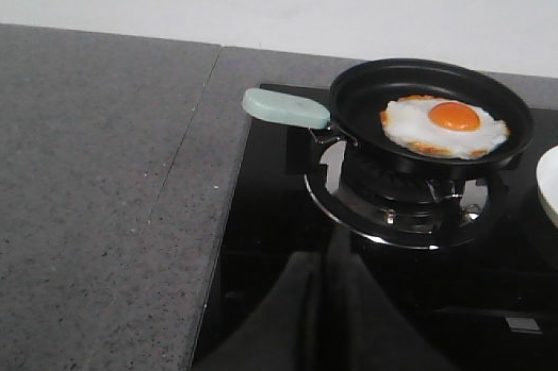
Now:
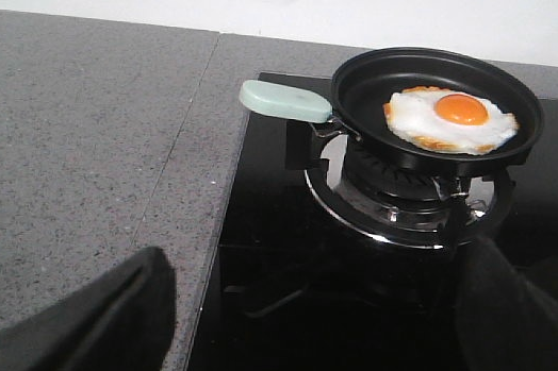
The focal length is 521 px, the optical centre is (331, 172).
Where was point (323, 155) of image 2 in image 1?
[322, 161]
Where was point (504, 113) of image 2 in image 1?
[495, 120]
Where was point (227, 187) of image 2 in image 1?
[229, 191]
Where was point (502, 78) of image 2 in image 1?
[493, 87]
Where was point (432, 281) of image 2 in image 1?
[428, 280]
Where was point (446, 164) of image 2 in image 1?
[440, 167]
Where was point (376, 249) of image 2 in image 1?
[373, 250]
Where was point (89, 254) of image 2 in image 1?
[97, 255]
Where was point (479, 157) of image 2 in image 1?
[472, 161]
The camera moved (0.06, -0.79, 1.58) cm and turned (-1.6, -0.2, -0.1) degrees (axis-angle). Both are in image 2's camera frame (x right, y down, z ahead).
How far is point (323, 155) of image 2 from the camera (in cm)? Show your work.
In image 1: (322, 161)
Lens distortion: small
Corrected for the turn = (322, 161) rotated by (1.6, 0.2, 0.1) degrees = (324, 146)
Parallax in y = 146 − 155 = -9 px, too small to triangulate
Estimated depth ≈ 44.9 cm
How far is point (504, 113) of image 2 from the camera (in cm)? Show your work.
In image 1: (495, 120)
Lens distortion: small
Corrected for the turn = (495, 120) rotated by (1.6, 0.2, 0.1) degrees = (498, 105)
Parallax in y = 105 − 113 = -8 px, too small to triangulate
Estimated depth ≈ 43.2 cm
